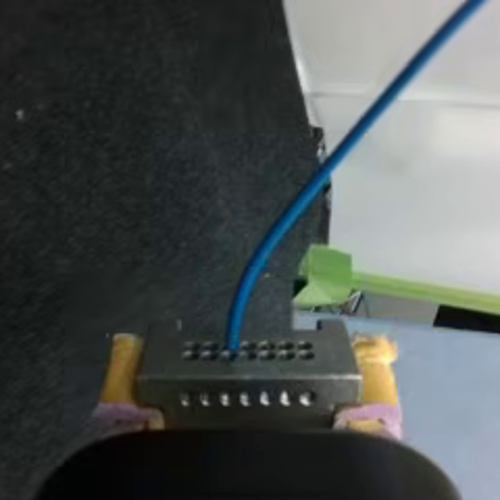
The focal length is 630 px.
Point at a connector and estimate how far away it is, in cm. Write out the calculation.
Position in the image: (248, 365)
Edge pixels: (138, 372), (359, 375)
Apparent span = √((359 - 138)² + (375 - 372)²) = 221 px
True span ≈ 3.9 cm
Depth = focal length · true span / apparent span = 630 · 3.9 / 221 = 11.1 cm
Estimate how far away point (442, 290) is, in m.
0.609
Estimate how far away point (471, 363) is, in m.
0.604
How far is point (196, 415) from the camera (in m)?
0.114
